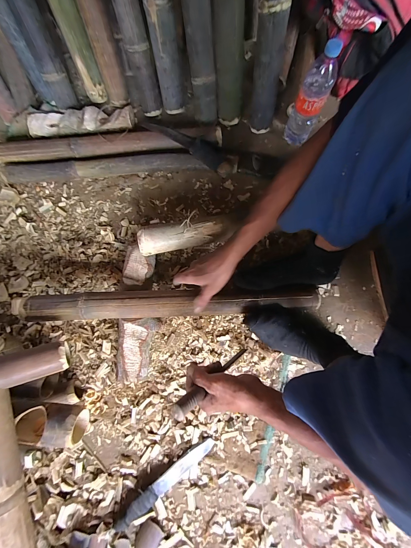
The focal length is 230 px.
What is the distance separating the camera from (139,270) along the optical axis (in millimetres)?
550

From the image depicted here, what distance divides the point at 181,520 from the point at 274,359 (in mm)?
386

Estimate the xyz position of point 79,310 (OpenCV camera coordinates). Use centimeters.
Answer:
(-26.5, 7.7, 48.4)

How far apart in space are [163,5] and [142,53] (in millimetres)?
101

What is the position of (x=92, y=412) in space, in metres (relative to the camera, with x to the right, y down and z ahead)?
(-0.260, 0.318, 0.527)

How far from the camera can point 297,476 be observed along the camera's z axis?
490 mm

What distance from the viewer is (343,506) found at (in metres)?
0.47

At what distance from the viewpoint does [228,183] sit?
648 mm

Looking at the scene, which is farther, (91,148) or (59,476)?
(91,148)

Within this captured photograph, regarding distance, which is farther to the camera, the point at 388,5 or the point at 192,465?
the point at 388,5

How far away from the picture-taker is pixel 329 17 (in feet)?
1.77

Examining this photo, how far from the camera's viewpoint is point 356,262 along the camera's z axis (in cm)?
58.2

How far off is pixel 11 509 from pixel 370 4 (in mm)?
1193

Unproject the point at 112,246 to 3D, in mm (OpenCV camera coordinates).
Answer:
(-247, -72, 615)

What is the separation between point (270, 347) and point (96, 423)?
44.2 cm

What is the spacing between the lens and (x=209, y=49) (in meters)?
0.55

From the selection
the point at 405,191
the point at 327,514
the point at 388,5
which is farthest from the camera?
the point at 388,5

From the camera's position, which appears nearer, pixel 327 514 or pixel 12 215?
pixel 327 514

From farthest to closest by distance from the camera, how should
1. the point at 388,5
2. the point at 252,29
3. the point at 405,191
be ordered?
the point at 252,29 > the point at 388,5 > the point at 405,191

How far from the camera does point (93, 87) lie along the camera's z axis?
26.55 inches

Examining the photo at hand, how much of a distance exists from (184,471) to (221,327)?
1.038 feet

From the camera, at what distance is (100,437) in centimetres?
53.1

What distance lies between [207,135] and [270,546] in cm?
95.2
